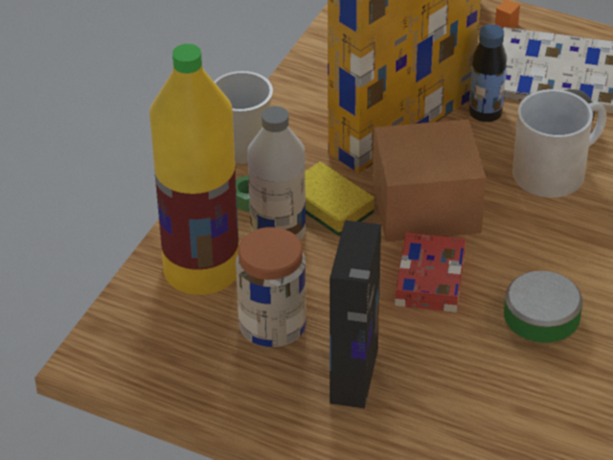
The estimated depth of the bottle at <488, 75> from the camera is 2.19 m.
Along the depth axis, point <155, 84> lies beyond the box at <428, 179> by 1.39 m.
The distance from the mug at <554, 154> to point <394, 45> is 0.23 m.
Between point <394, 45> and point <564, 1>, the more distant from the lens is point <564, 1>.
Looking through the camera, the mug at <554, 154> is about 2.09 m away.
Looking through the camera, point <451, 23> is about 2.15 m away.
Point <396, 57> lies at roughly 2.10 m from the camera.
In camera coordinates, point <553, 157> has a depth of 2.10 m.
